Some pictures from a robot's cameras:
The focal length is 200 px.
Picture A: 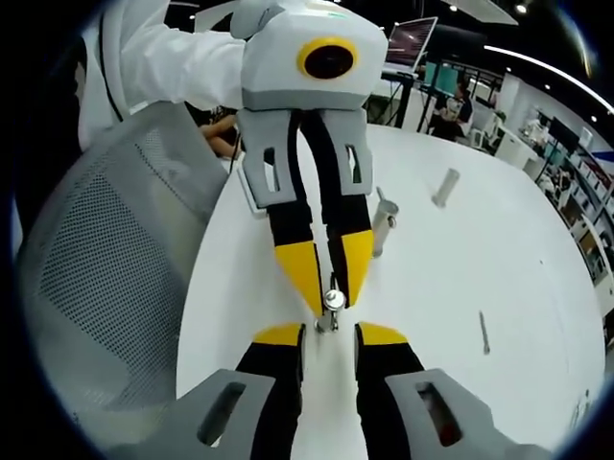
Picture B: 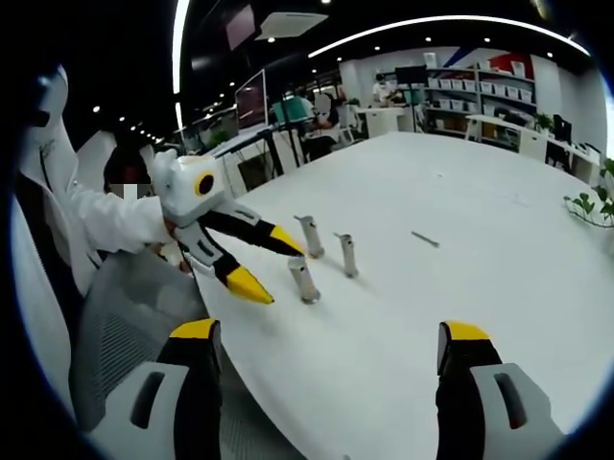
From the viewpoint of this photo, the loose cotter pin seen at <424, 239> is 290 millimetres away.
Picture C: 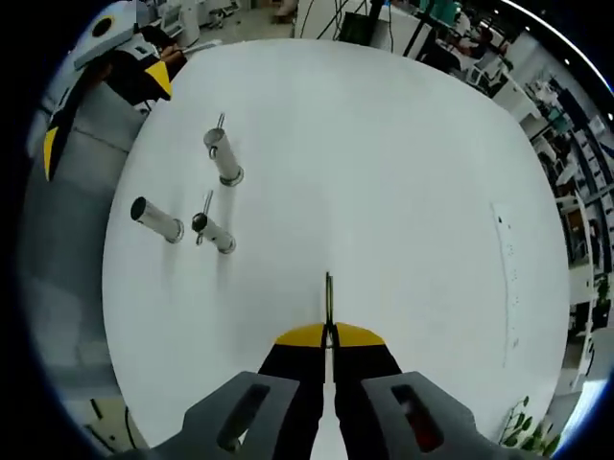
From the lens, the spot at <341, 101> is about 249 millimetres away.
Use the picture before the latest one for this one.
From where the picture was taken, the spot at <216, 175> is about 192 millimetres away.
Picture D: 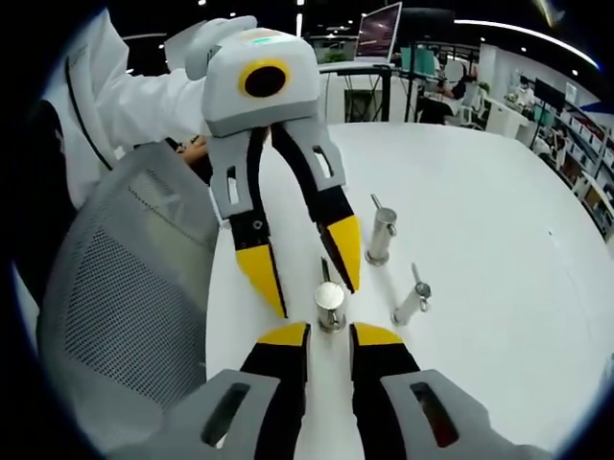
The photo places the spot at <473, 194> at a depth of 279 millimetres.
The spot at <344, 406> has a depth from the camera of 121 millimetres.
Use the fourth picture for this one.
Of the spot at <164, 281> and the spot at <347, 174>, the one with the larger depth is the spot at <347, 174>.
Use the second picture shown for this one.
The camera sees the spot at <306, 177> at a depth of 627 millimetres.
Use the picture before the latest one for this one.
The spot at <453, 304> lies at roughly 188 millimetres from the camera.
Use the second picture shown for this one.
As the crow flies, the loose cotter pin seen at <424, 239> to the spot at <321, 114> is 2465 millimetres.
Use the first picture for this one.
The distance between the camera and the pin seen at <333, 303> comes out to 115 millimetres.
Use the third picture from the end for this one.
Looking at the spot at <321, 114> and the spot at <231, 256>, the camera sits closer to the spot at <231, 256>.
